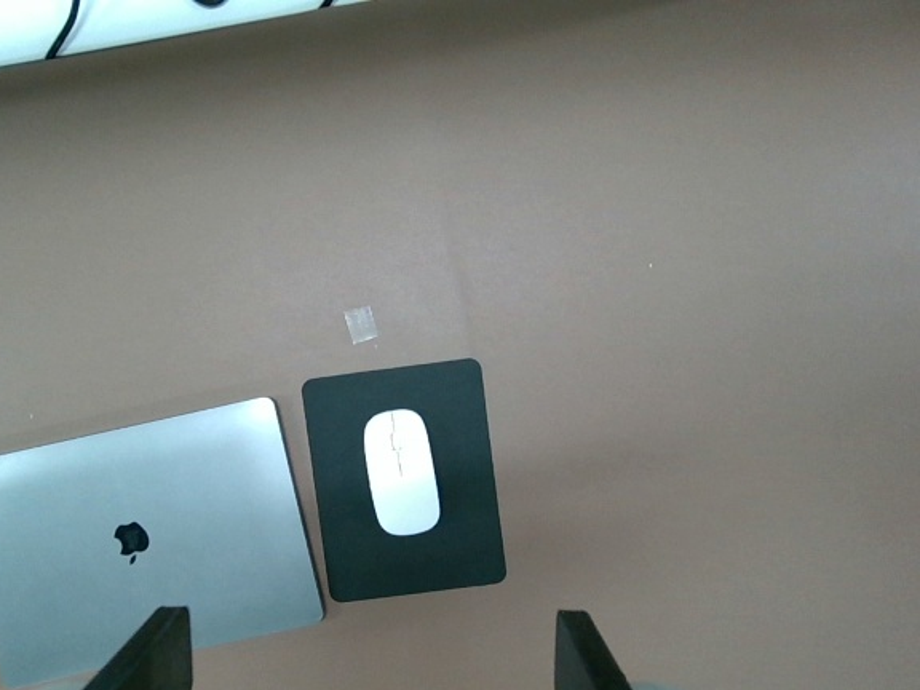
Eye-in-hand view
A straight line from the mouse at (404, 473) to the laptop at (139, 537) would be 25 cm long.
The longest side of the mouse at (404, 473) is approximately 11 cm.
The mouse at (404, 473) measures 6 cm across.
